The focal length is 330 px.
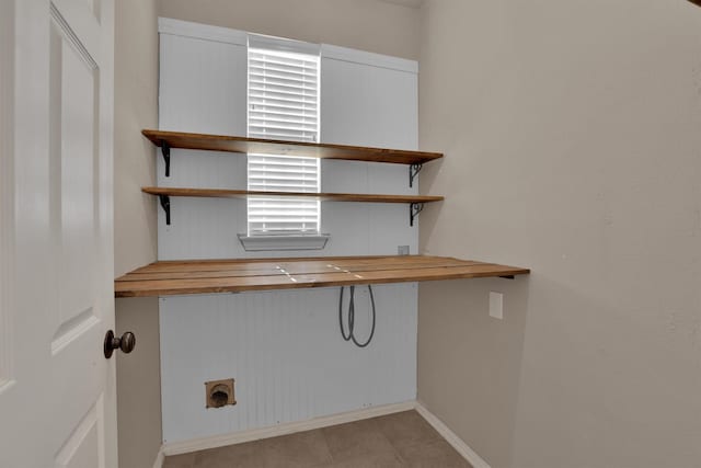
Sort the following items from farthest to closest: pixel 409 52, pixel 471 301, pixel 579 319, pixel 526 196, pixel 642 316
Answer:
pixel 409 52 > pixel 471 301 > pixel 526 196 > pixel 579 319 > pixel 642 316

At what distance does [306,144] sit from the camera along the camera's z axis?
1795 millimetres

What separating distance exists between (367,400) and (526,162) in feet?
5.77

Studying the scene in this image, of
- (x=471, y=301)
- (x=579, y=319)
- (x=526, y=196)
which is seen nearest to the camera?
(x=579, y=319)

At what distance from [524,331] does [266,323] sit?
1.39m

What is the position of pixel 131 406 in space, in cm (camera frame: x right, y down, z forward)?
(-87, 69, 132)

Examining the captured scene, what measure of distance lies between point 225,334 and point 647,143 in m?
2.08

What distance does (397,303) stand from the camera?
2305 mm

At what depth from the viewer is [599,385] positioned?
3.97ft

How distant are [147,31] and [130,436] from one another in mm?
1809

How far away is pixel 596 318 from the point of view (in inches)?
48.1

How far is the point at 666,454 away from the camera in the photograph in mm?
1015

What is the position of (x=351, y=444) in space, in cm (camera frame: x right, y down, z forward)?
(0, 124, 195)

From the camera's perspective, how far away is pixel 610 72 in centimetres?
117

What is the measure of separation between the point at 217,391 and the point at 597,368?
1871 mm

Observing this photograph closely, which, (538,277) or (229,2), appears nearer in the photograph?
(538,277)

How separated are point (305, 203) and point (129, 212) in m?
0.98

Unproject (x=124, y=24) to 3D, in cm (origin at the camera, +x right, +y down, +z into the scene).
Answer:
(-87, -80, 127)

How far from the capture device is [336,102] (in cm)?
216

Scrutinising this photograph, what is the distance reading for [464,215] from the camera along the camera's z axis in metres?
1.93

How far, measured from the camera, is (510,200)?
5.28 ft

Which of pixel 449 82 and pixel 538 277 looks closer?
pixel 538 277

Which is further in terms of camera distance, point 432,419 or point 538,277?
point 432,419
